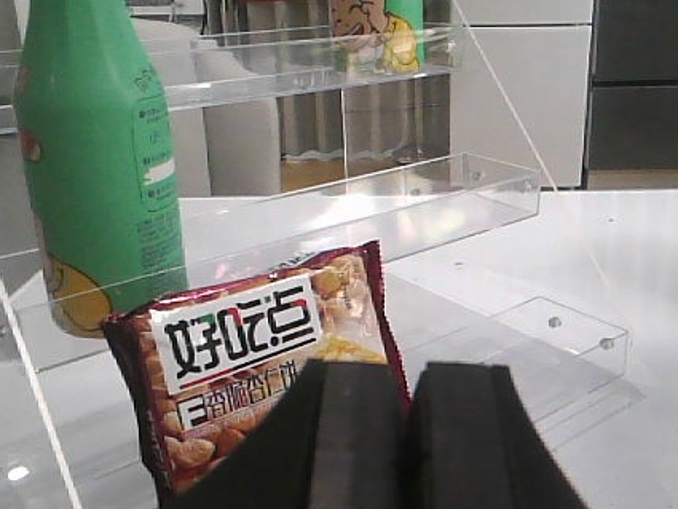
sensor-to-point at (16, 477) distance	46 cm
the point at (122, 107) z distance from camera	35 cm
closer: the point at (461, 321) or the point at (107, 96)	The point at (107, 96)
